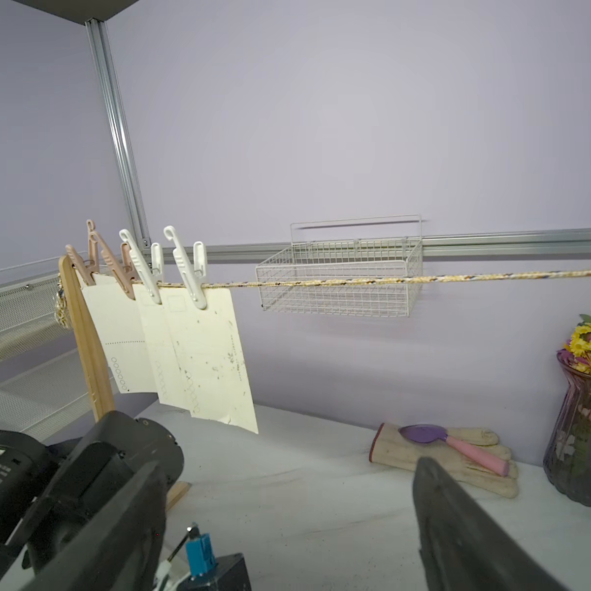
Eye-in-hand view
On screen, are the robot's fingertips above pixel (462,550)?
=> Yes.
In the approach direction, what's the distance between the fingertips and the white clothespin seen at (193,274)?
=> Still 0.220 m.
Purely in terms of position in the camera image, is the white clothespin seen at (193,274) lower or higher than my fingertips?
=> In the camera image, the white clothespin seen at (193,274) appears higher than the fingertips.
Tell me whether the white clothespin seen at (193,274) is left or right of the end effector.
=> Left, judging by the image.
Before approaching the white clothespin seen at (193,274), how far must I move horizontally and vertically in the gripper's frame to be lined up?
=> Move the gripper 0.088 m to the left and 0.039 m down.
